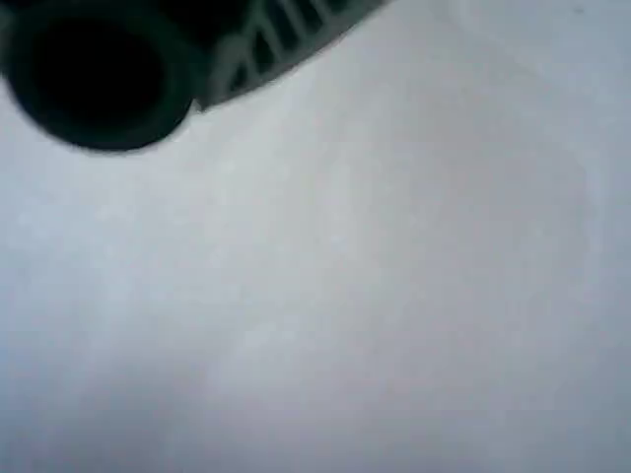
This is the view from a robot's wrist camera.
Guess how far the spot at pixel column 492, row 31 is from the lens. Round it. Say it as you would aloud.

Fifteen centimetres.

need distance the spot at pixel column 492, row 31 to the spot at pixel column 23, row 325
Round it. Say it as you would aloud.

Twenty-three centimetres.

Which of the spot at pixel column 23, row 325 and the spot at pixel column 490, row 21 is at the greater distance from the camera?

The spot at pixel column 23, row 325.

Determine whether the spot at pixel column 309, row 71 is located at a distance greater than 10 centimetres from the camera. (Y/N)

Y.

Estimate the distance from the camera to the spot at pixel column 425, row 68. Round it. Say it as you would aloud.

Fifteen centimetres.

